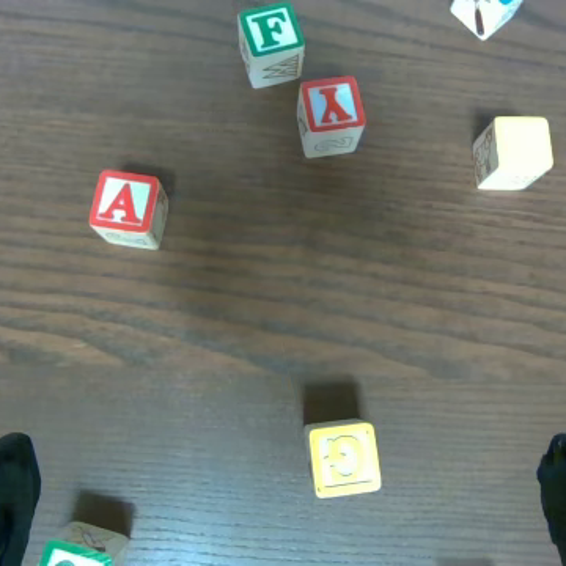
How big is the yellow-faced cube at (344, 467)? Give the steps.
Physical size ~ 3.2 cm
Opposite edges: (338, 421), (348, 494)
Size in pixels = sqrt((348 - 338)**2 + (494 - 421)**2) = 74 px
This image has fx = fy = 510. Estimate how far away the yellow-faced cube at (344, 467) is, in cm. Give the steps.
Distance = focal length * physical size / size in pixels = 510 * 3.2 / 74 = 22.1 cm
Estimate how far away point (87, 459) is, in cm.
25.4
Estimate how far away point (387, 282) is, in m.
0.28
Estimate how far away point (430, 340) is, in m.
0.28
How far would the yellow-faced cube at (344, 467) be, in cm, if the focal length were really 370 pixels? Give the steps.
Distance = focal length * physical size / size in pixels = 370 * 3.2 / 74 = 16.0 cm
